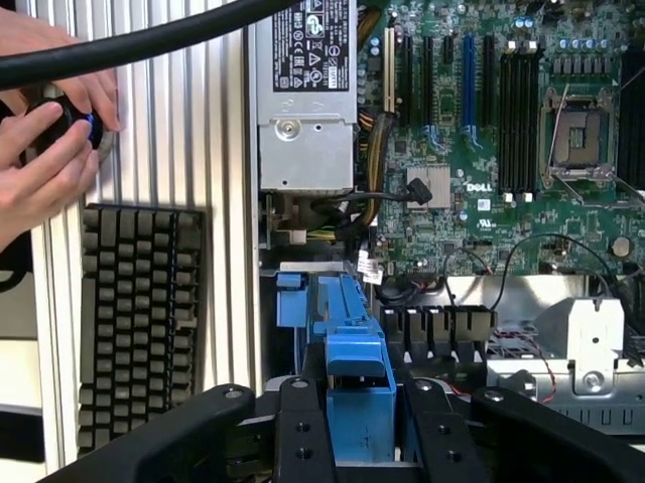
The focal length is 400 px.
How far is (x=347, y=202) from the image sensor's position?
0.42 meters

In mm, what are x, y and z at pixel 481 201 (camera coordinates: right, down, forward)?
(168, -47, 417)

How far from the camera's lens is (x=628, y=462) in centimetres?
7.5

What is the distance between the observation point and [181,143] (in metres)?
0.43

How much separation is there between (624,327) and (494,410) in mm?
350

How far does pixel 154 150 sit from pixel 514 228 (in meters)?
0.40

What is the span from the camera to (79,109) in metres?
0.39

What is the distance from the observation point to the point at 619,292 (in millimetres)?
403

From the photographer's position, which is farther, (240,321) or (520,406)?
(240,321)

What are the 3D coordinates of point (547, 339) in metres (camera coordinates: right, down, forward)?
(0.214, 0.089, 0.373)

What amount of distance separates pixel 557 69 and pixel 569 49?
2.8 cm

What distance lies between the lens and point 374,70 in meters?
0.40

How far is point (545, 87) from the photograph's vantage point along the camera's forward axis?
0.41 m

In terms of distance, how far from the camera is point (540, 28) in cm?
40.2

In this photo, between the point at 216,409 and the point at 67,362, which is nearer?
the point at 216,409

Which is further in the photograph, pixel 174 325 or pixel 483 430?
pixel 174 325

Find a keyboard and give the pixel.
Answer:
(137,323)

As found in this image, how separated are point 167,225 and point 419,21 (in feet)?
1.09
